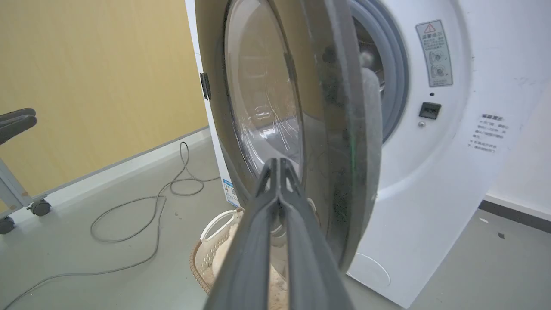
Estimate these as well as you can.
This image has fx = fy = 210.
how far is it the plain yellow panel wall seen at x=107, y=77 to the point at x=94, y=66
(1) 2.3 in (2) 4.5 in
(1)
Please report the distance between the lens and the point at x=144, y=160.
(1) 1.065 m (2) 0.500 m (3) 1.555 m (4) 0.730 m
(1)
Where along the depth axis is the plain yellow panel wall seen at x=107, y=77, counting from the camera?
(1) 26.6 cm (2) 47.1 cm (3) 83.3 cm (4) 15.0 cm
(3)
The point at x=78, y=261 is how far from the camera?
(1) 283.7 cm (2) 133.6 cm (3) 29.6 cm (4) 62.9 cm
(4)
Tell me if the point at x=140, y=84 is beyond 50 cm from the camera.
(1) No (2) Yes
(2)
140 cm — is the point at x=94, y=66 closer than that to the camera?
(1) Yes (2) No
(1)
